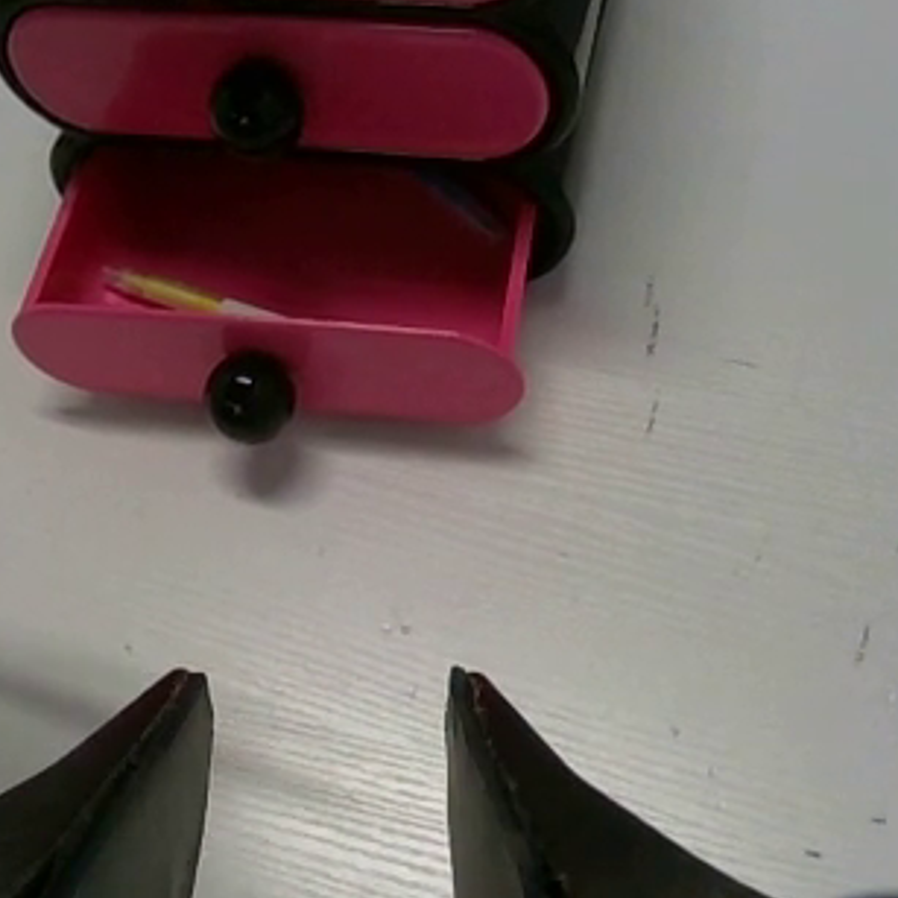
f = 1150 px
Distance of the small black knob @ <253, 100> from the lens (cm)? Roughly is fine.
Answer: around 35cm
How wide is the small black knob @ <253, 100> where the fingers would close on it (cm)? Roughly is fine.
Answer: around 3cm
